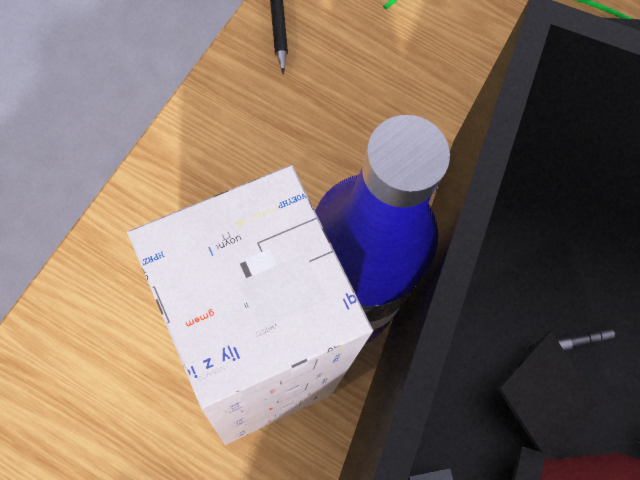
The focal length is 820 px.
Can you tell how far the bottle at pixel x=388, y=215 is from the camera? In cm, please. 32
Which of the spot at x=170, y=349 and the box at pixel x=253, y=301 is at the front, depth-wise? box at pixel x=253, y=301
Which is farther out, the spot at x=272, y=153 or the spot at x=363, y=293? spot at x=272, y=153
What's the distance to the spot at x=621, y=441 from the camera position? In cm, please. 50
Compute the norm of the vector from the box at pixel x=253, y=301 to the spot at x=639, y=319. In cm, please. 32
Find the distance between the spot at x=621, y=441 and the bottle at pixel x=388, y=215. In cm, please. 27
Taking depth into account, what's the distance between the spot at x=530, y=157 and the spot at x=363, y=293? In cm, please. 19
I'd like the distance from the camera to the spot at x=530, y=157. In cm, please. 51
